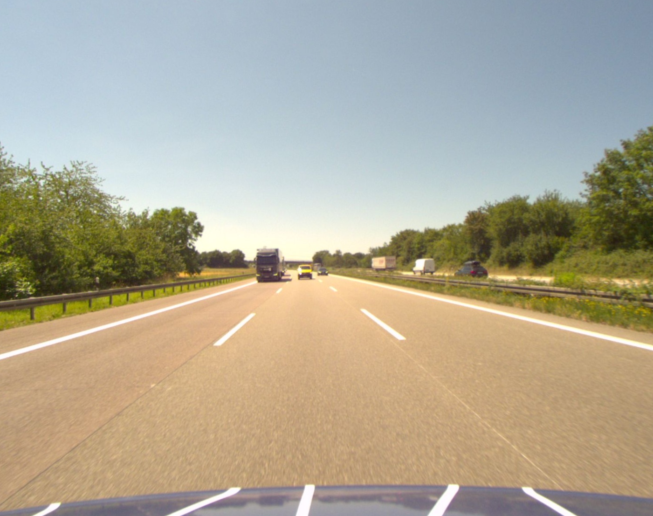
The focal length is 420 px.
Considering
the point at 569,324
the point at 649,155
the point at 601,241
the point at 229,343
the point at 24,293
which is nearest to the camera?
the point at 229,343

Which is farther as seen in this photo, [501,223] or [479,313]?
[501,223]

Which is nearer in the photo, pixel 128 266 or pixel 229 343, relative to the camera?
pixel 229 343

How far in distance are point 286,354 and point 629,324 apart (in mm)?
8297

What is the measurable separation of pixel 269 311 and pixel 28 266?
1327 centimetres

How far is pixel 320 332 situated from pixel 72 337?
21.2 ft

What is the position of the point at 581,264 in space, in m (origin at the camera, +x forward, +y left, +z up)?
(47.05, -27.47, -0.81)

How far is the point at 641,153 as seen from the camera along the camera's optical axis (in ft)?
142

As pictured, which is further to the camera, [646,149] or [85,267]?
[646,149]

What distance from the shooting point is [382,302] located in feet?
60.7

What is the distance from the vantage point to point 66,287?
74.7ft

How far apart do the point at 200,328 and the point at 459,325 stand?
23.0ft

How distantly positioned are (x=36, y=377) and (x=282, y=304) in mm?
12697

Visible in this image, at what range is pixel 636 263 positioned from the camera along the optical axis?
39.5 meters

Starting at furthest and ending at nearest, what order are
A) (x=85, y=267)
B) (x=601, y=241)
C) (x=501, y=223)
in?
(x=501, y=223) > (x=601, y=241) > (x=85, y=267)

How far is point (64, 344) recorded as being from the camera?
10002 millimetres

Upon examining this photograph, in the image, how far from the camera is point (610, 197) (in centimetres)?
4484

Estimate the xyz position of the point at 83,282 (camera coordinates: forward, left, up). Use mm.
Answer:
(23298, 13740, -1410)

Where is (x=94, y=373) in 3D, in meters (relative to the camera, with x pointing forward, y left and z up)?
(6.85, 3.89, -1.93)

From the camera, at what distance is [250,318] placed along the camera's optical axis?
13.8 m

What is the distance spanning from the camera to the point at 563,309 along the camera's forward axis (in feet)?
41.5

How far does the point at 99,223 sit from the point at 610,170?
1965 inches

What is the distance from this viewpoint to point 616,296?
11.4 meters
